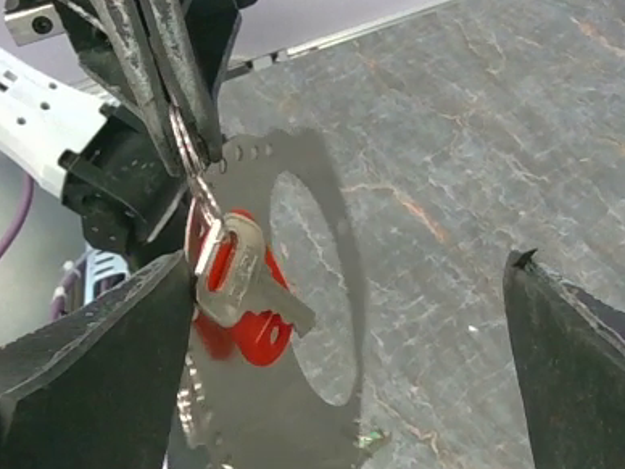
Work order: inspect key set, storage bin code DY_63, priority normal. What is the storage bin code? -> DY_63
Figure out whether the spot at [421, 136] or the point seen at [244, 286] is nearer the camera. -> The point seen at [244, 286].
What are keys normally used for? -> Opening locks
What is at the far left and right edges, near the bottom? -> Dark gripper fingers
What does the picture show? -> A robot's wrist view of a grey marbled surface, with another gripper holding a ring that carries red and silver key-like pieces and a flat metal plate with an oval hole.
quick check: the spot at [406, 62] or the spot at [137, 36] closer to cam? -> The spot at [137, 36].
